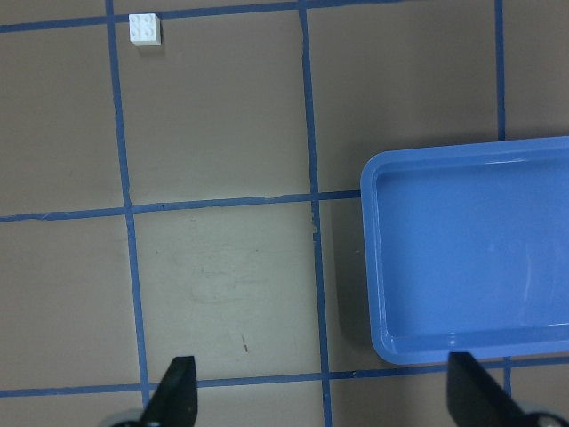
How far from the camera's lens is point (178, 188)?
0.531m

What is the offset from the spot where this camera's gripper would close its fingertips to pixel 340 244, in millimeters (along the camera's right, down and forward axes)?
(58, -20, 374)

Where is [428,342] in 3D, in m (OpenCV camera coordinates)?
(0.182, 0.164, 0.533)

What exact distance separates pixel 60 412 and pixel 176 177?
35.6 centimetres

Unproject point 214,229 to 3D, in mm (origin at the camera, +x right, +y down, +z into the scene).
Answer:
(-93, 18, 534)

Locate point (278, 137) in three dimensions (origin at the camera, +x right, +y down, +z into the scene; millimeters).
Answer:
(-10, -99, 525)

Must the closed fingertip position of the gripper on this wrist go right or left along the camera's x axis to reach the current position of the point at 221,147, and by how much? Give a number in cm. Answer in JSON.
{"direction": "left", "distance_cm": 9.5}

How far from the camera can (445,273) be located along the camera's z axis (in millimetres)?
533

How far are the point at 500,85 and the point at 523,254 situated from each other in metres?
0.217

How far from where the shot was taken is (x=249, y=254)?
0.537 metres

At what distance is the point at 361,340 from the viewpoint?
0.544 m

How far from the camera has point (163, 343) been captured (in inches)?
21.54

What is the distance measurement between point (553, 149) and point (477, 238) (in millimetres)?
138

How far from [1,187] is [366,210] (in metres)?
0.469

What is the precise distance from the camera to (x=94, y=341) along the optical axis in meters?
0.548

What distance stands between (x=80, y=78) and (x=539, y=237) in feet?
2.029

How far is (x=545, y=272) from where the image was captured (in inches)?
20.94

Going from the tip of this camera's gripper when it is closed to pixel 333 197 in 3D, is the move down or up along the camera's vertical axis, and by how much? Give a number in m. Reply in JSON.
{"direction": "up", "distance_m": 0.081}

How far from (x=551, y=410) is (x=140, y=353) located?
1.818ft

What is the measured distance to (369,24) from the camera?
1.681 feet

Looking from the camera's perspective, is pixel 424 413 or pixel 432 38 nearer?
pixel 432 38

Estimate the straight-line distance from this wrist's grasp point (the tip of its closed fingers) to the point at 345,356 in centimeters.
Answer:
41.1

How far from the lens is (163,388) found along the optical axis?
12.2cm
